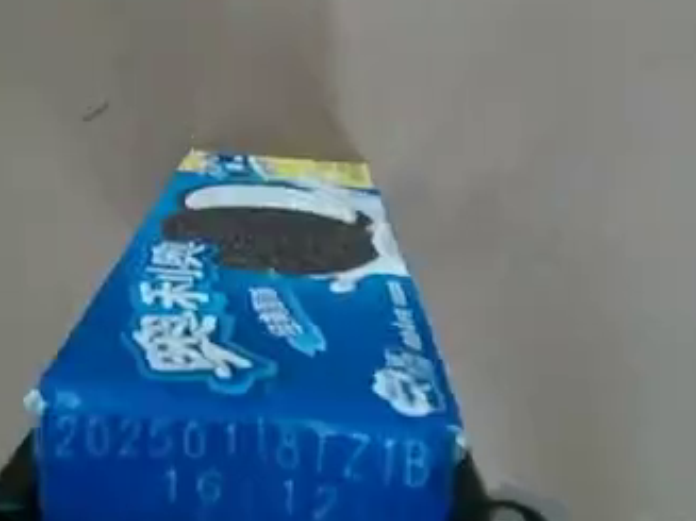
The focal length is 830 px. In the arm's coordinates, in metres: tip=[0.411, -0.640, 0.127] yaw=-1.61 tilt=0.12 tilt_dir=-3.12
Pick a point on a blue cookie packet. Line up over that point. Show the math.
Blue cookie packet: at (256, 371)
Spot straight below the gripper: (256, 434)
Offset right in the image ≈ 0.002 m
Offset up in the image ≈ 0.029 m
Image right, in the arm's axes = (cos(yaw), sin(yaw)) = (cos(-1.61), sin(-1.61)) = (-0.039, -0.999)
Image up, in the arm's axes = (-sin(yaw), cos(yaw)) = (0.999, -0.039)
Move = offset right · image right + offset up · image up = 0.002 · (-0.039, -0.999) + 0.029 · (0.999, -0.039) = (0.029, -0.003) m
Goal = tip + move = (0.411, -0.640) + (0.029, -0.003) = (0.440, -0.643) m
Length of the move = √(0.029² + (-0.003)²) = 0.029 m
Lined up before the move (within 0.02 m)? 0.029 ≥ 0.02, so no
